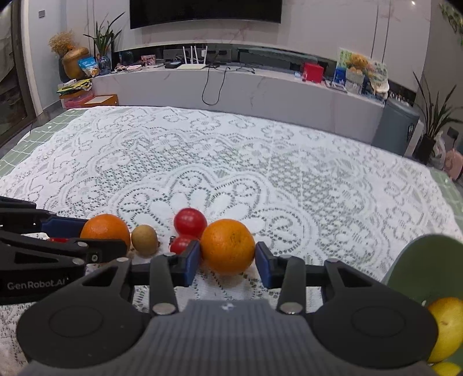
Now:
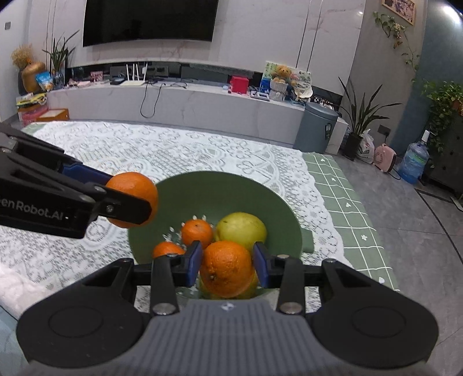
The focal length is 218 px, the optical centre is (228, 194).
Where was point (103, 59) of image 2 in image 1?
[155, 41]
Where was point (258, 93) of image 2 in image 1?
[333, 83]
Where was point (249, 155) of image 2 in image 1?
[387, 172]
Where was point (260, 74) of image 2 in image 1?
[335, 62]
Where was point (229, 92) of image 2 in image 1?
[303, 80]
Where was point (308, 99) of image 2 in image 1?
[385, 94]
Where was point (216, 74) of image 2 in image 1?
[285, 59]
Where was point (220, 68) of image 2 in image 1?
[290, 54]
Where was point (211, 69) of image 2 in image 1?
[280, 54]
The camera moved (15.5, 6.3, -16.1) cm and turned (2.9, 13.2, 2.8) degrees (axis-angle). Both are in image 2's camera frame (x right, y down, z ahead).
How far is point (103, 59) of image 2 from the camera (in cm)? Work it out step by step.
Same point in image 1: (155, 41)
Lens distortion: too large to triangulate
Estimated depth ≈ 145.6 cm
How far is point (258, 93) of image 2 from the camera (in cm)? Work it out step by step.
Same point in image 1: (333, 83)
Lens distortion: too large to triangulate
Estimated depth ≈ 157.8 cm
